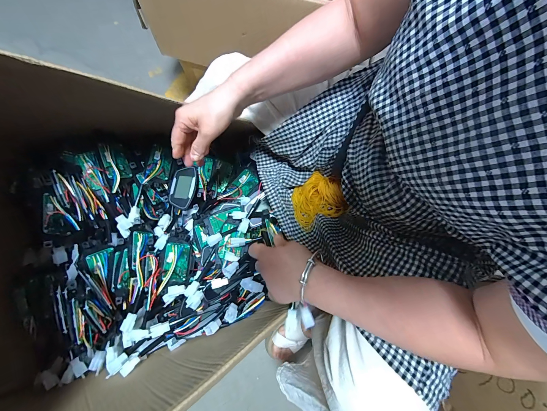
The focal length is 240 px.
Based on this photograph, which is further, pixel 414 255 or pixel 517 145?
pixel 414 255

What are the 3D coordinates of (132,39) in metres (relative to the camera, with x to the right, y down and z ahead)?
(-0.582, -0.682, 0.996)

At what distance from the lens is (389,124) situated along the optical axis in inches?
10.65

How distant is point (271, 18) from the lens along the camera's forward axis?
0.51 m

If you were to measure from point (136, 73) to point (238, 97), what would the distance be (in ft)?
3.16

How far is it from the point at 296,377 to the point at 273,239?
270 mm

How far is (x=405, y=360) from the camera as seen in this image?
290mm

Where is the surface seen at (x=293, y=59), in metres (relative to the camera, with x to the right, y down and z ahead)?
(0.028, -0.201, 0.335)

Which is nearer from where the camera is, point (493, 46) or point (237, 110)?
point (493, 46)

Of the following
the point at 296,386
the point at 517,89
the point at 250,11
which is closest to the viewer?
the point at 517,89

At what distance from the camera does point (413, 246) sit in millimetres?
360

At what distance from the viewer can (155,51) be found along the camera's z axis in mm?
1033

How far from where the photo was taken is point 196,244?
21.95 inches

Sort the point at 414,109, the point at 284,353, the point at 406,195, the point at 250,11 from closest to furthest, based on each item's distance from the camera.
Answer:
the point at 414,109
the point at 406,195
the point at 250,11
the point at 284,353

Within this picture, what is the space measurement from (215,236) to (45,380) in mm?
373

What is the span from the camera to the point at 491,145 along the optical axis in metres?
0.19

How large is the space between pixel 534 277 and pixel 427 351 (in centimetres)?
14.1

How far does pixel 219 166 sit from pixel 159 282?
0.955 ft

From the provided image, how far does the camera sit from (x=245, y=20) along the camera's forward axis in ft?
1.73

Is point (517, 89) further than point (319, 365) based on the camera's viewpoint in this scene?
No

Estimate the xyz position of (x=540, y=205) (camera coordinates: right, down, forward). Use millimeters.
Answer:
(192, 0, 174)

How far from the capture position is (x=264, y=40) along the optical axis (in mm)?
552

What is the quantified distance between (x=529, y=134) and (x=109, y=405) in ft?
1.77
